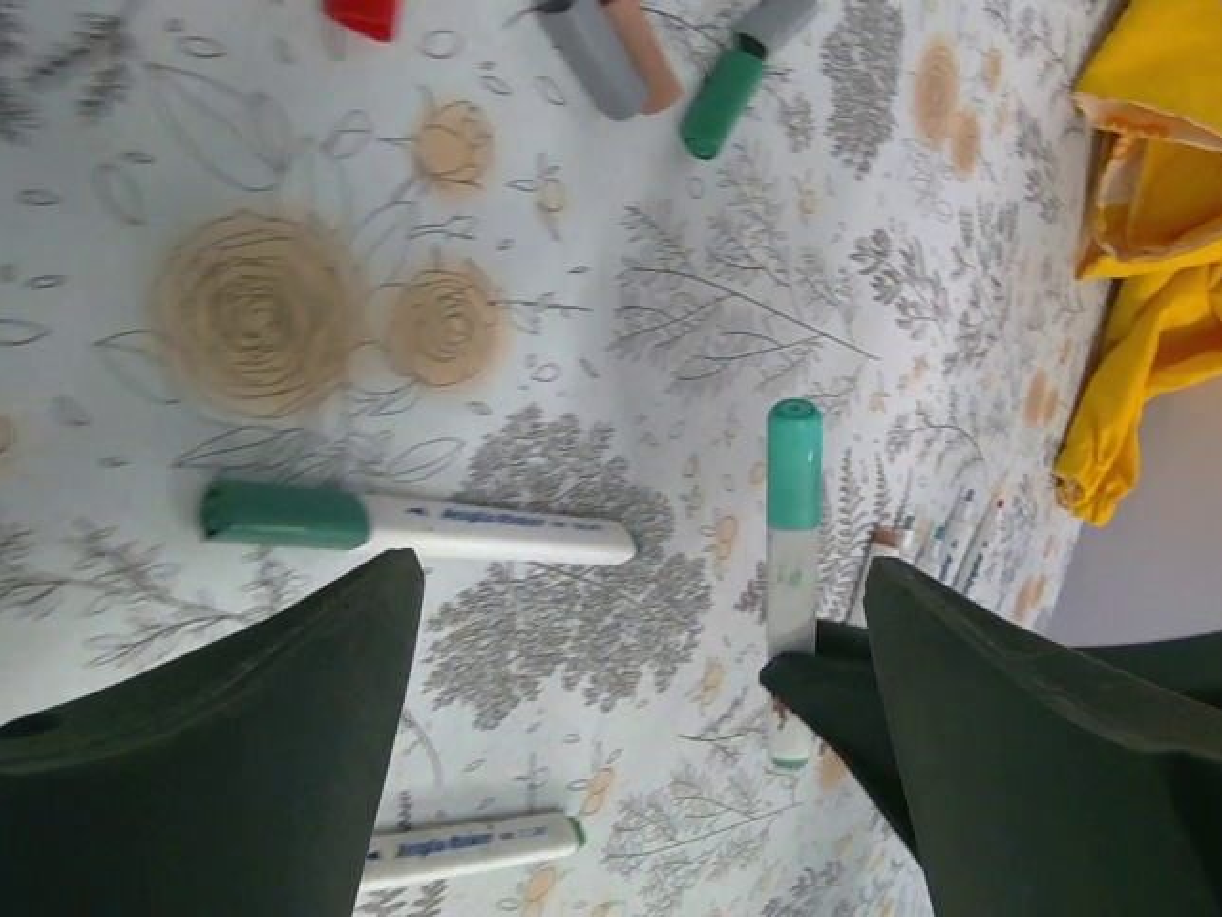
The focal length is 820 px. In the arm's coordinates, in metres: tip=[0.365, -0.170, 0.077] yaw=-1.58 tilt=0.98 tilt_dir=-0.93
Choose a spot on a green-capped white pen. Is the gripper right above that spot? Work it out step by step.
Green-capped white pen: pixel (417, 526)
Spot straight below the gripper: (420, 481)
Error right in the picture ~ -0.008 m
Error up in the picture ~ -0.005 m
Picture right, in the arm's axes = (cos(yaw), sin(yaw)) = (cos(-1.58), sin(-1.58)) = (-0.009, -1.000)
Picture up, in the arm's axes = (-sin(yaw), cos(yaw)) = (1.000, -0.009)
Move = error right * picture right + error up * picture up = -0.008 * (-0.009, -1.000) + (-0.005) * (1.000, -0.009) = (-0.005, 0.008) m
New position = tip + move = (0.365, -0.170) + (-0.005, 0.008) = (0.360, -0.162) m
Distance to move = sqrt((-0.005)**2 + 0.008**2) = 0.009 m
Lined up (within 0.02 m)? 0.009 < 0.02, so yes
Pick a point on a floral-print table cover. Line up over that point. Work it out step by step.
Floral-print table cover: pixel (915, 249)
Spot straight below the gripper: (420, 481)
Error right in the picture ~ 0.250 m
Error up in the picture ~ 0.037 m
Picture right, in the arm's axes = (cos(yaw), sin(yaw)) = (cos(-1.58), sin(-1.58)) = (-0.009, -1.000)
Picture up, in the arm's axes = (-sin(yaw), cos(yaw)) = (1.000, -0.009)
Move = error right * picture right + error up * picture up = 0.250 * (-0.009, -1.000) + 0.037 * (1.000, -0.009) = (0.035, -0.250) m
New position = tip + move = (0.365, -0.170) + (0.035, -0.250) = (0.400, -0.420) m
Distance to move = sqrt(0.035**2 + (-0.250)**2) = 0.252 m
Lined up before the move (within 0.02 m)? 0.252 >= 0.02, so no
